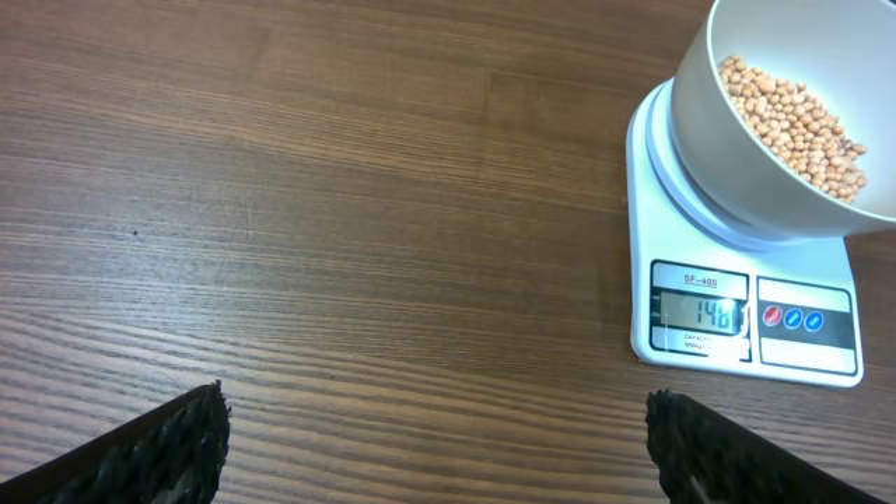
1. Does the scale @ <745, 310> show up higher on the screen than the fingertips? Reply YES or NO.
YES
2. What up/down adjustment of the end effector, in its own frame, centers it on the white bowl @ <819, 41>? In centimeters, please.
Up: 6.7 centimeters
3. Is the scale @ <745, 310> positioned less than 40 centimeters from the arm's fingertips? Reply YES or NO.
YES
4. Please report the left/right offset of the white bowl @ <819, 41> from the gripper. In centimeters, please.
Right: 24.5 centimeters
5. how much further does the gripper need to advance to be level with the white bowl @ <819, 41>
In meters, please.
0.258 meters
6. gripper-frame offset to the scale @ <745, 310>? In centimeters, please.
Right: 18.4 centimeters, then down: 8.3 centimeters, then forward: 16.6 centimeters
